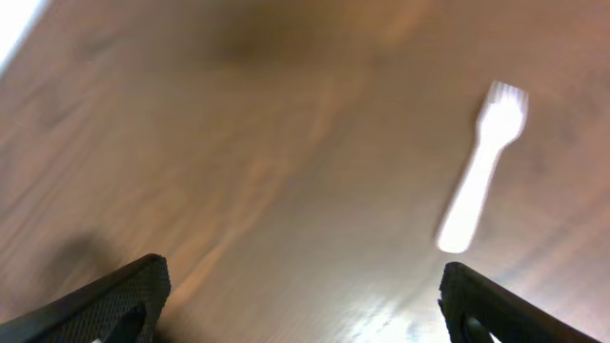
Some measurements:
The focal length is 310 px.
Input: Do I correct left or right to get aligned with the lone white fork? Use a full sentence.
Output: Aligning the TCP with the lone white fork requires a shift to the right.
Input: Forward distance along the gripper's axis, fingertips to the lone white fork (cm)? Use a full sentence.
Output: The axial distance from the jaws to the lone white fork is 17.9cm.
